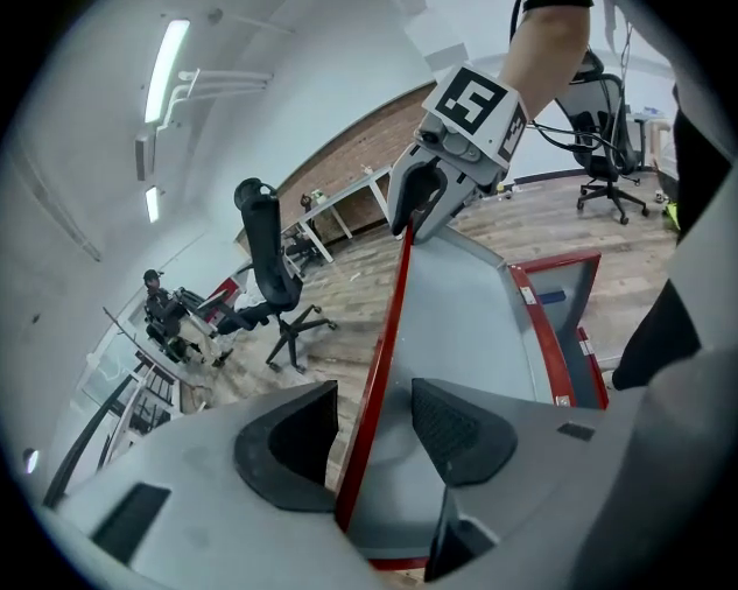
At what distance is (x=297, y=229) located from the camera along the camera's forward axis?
277.9 cm

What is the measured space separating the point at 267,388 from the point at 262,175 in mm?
3244

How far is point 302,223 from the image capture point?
2162 mm

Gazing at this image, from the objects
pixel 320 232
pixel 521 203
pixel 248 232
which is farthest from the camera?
pixel 320 232

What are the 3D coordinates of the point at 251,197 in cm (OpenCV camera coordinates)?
(-56.6, -46.6, 69.1)

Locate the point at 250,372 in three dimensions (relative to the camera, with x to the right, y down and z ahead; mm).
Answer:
(-1162, 759, 1454)

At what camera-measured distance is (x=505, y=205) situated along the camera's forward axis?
133.5 cm

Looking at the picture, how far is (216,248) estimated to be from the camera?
3.767 metres

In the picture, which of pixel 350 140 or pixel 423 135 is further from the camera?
pixel 350 140

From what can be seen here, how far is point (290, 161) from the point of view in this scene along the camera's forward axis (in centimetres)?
215.9

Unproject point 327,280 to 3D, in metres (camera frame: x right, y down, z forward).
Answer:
(-0.508, -0.177, 2.095)

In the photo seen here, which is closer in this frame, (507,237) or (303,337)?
(507,237)

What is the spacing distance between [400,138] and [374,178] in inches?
30.99

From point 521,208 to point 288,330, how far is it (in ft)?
7.425

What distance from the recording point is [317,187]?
8.106ft

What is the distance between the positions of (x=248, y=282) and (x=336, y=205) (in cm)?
219.0

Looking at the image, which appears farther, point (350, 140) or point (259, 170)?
point (259, 170)

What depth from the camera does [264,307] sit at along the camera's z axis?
3.081 feet

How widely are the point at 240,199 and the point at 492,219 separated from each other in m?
1.829

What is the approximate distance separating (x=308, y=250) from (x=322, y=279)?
80.1cm

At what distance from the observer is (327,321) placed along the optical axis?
1.278 metres

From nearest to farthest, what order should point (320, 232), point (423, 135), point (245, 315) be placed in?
point (423, 135), point (245, 315), point (320, 232)

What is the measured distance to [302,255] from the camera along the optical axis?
284.4cm
